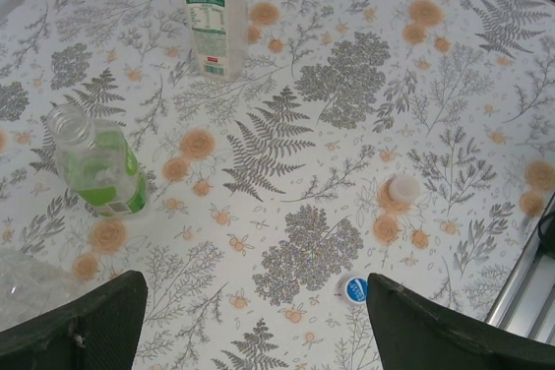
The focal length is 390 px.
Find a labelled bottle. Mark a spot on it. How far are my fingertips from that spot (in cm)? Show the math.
Where the fingertips would meet: at (254, 279), depth ≈ 14.9 cm
Labelled bottle: at (216, 16), depth ≈ 39.2 cm
Ahead = object depth - fingertip depth = 39.2 - 14.9 = 24.3 cm
Right of the fingertips ≈ -3.6 cm
Down from the fingertips ≈ -23.9 cm
Distance = √(ahead² + right² + down²) = √(24.3² + (-3.6)² + (-23.9)²) = 34.3 cm
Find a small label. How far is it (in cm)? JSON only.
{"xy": [356, 286], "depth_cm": 39.7}
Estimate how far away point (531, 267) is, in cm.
42.1
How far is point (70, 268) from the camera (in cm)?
41.5
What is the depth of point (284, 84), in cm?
48.7
